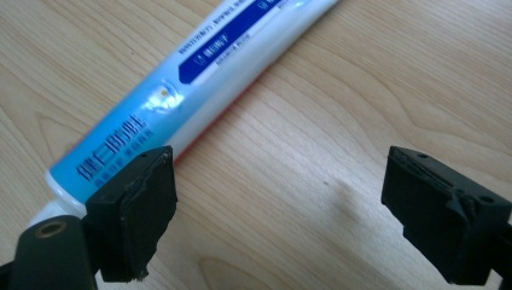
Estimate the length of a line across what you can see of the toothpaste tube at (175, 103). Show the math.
Real span: about 3.6 cm
Opposite edges: (148, 75), (201, 129)
Span in the image = sqrt((201 - 148)^2 + (129 - 75)^2) = 76 px
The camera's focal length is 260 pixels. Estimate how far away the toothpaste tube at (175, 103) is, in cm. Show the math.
Distance from the camera = focal length * real span / span in the image = 260 * 3.6 / 76 = 12.3 cm
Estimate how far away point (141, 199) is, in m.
0.070
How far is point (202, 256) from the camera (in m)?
0.127
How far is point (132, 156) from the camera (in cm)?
11.2
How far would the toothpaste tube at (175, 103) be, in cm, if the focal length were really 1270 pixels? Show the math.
Distance from the camera = focal length * real span / span in the image = 1270 * 3.6 / 76 = 60.2 cm
